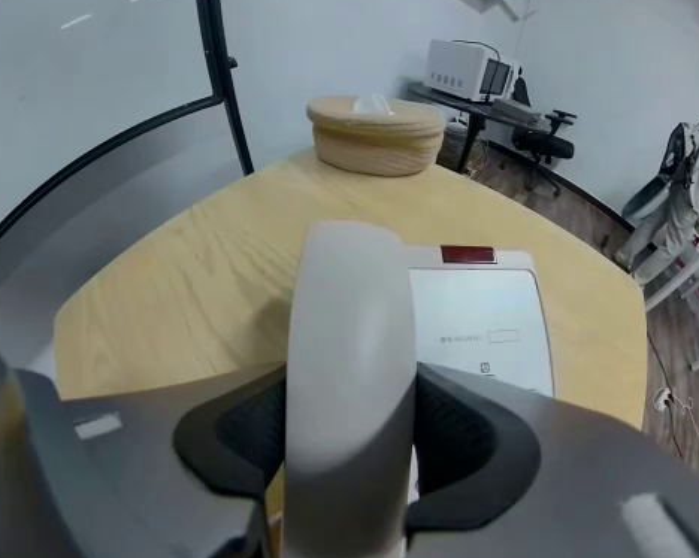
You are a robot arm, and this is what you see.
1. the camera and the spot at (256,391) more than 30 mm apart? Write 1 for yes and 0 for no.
1
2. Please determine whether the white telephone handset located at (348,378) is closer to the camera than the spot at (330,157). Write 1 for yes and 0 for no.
1
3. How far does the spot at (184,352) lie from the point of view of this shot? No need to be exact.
178 mm
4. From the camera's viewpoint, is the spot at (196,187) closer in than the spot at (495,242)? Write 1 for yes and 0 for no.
0
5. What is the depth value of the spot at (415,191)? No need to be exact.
290 mm
